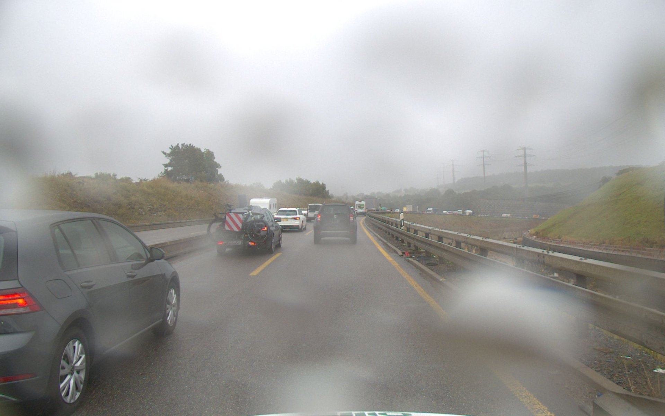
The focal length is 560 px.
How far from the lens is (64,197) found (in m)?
44.5

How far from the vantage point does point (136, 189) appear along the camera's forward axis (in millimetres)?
63080

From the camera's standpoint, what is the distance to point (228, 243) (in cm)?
1630

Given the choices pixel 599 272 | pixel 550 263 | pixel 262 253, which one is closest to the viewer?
pixel 599 272

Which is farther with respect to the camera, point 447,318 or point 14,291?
point 447,318

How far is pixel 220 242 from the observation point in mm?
16207

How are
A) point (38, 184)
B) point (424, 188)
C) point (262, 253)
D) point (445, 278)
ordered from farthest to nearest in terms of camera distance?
point (38, 184) → point (424, 188) → point (262, 253) → point (445, 278)

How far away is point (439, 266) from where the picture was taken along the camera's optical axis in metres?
13.4

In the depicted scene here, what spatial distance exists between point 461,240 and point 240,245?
719 cm

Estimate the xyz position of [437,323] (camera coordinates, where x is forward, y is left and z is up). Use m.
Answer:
(7.38, -1.32, -1.50)

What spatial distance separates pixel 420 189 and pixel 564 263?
44.7ft

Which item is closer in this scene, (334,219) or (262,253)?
(262,253)

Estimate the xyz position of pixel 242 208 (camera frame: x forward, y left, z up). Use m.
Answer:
(18.49, 3.15, -0.13)

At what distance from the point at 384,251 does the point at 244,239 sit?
537 cm

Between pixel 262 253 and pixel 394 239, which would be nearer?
pixel 262 253

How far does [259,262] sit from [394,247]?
5586 mm

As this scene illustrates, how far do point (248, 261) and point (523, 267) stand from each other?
10036mm

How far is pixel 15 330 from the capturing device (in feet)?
10.8

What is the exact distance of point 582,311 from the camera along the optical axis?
5.67m

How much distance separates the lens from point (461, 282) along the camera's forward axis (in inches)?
418

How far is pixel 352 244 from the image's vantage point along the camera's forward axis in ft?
74.1

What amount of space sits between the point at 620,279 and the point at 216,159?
12.7m

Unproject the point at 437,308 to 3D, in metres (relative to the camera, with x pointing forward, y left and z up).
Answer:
(8.57, -1.53, -1.52)
